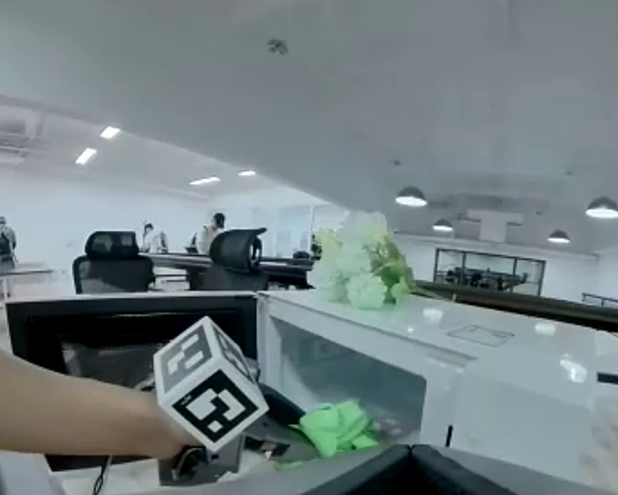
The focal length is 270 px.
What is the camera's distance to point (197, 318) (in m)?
0.401

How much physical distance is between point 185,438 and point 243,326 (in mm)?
211

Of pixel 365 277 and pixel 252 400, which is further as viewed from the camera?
pixel 365 277

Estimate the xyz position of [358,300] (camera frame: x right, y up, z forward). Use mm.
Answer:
(56, -61, 313)

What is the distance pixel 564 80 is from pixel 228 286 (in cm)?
412.5

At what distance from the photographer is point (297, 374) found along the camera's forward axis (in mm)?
470

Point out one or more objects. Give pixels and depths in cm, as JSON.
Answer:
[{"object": "microwave", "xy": [425, 358], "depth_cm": 19.1}]

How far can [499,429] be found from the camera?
110mm

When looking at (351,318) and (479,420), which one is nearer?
(479,420)

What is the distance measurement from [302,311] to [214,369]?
0.145 m

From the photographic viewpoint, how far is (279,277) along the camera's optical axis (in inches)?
48.39

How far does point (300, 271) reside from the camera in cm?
118.9

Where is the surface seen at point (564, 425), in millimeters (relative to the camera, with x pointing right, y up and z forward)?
(129, -90, 79)

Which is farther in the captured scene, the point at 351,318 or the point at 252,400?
the point at 351,318

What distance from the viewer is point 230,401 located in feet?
0.725

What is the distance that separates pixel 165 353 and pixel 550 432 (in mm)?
321

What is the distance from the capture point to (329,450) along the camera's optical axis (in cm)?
26.5

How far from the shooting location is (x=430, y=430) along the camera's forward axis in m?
0.175
